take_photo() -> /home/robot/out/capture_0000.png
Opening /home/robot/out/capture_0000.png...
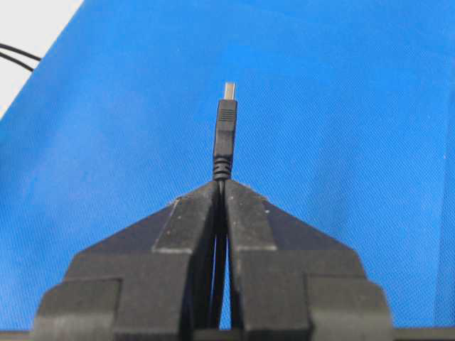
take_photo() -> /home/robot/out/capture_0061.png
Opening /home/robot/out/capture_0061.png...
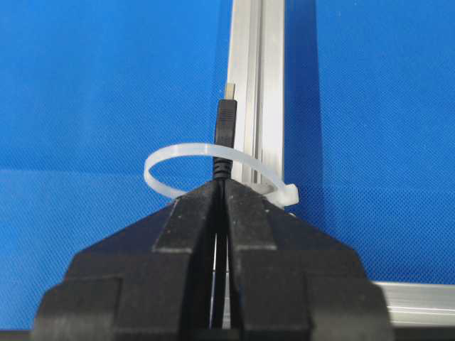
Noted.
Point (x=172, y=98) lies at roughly 10.5 inches from the camera.
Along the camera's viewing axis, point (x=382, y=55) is 10.9 inches out.
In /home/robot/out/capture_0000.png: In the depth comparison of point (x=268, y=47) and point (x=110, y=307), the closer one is point (x=110, y=307).
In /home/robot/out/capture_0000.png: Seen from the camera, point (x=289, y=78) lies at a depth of 11.3 inches.
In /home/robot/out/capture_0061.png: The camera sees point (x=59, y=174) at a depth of 9.6 inches.
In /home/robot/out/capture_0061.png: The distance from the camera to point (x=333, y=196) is 9.3 inches.
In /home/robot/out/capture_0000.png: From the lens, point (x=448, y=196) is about 9.6 inches away.
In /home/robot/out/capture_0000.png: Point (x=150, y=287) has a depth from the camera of 2.8 inches.
